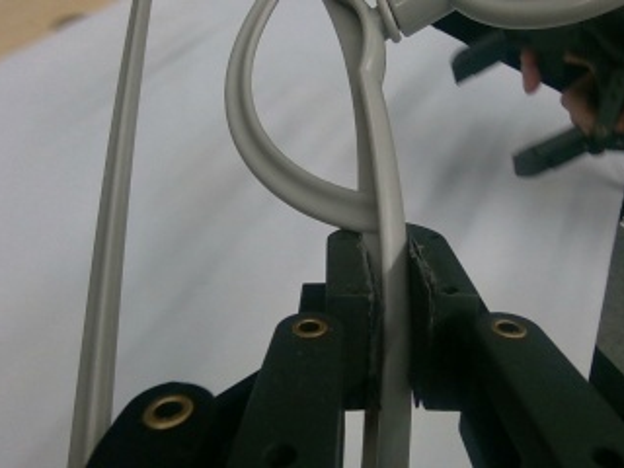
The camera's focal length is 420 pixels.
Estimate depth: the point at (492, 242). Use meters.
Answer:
0.333 meters
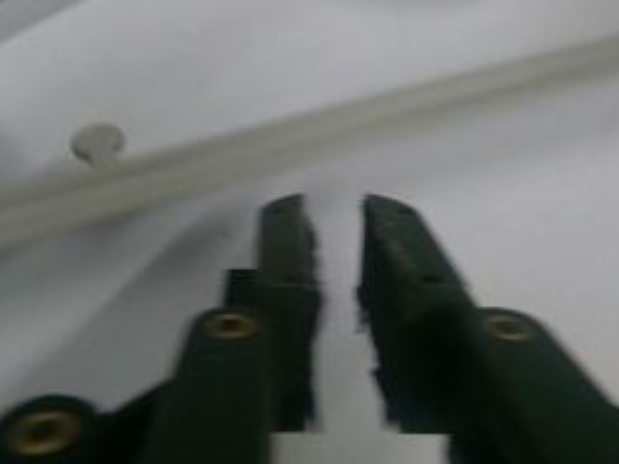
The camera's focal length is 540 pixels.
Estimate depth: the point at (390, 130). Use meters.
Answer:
0.145 meters
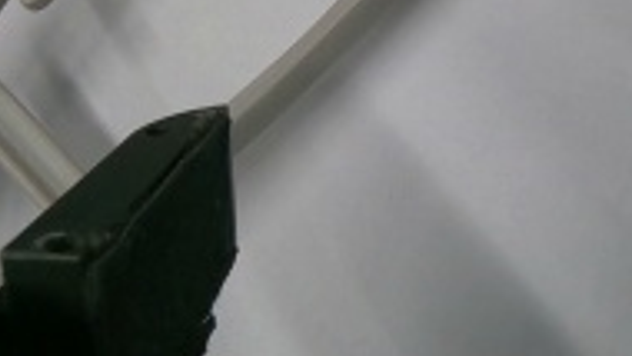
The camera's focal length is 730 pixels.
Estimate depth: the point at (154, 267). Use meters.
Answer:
0.076 meters
